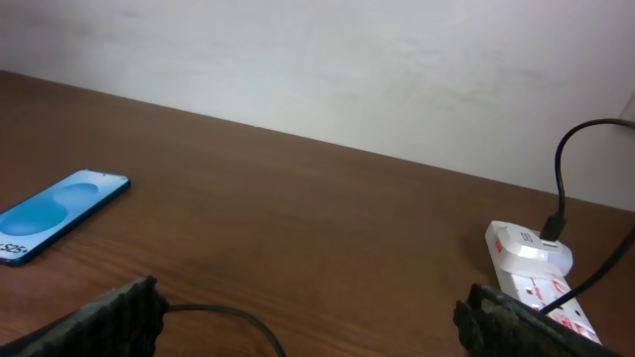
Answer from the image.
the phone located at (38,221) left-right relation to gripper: left
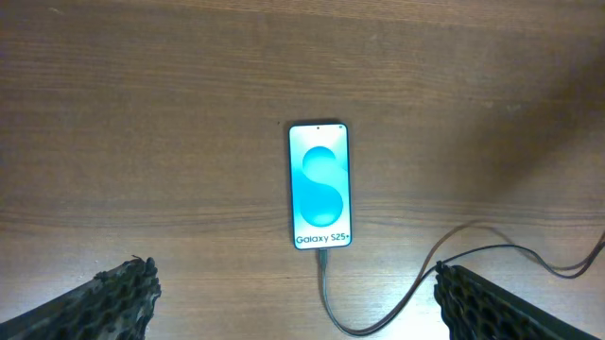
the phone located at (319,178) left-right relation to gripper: right
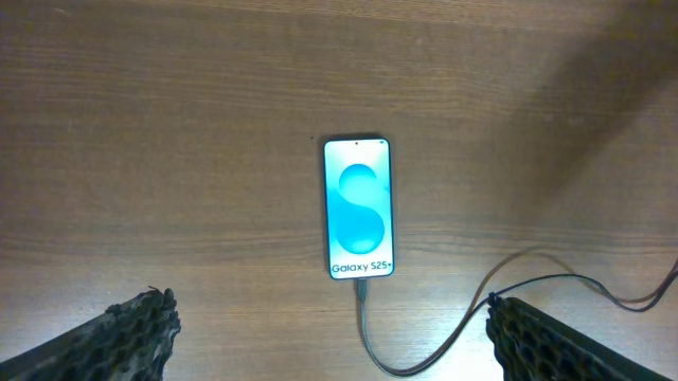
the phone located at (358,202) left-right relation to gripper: right
